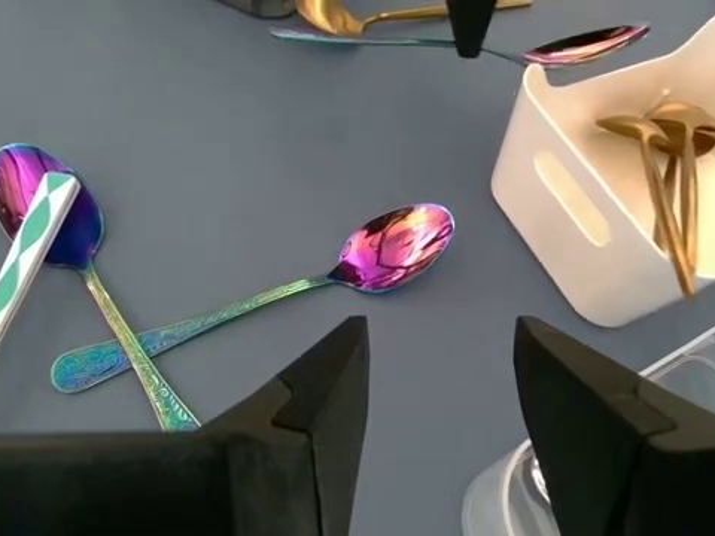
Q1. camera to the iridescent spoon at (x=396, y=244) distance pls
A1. 24.9 cm

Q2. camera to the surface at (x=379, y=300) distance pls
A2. 26.2 cm

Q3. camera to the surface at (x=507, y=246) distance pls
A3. 28.6 cm

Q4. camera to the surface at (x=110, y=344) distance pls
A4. 23.9 cm

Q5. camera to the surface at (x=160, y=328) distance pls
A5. 24.6 cm

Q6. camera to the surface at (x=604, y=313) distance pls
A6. 25.1 cm

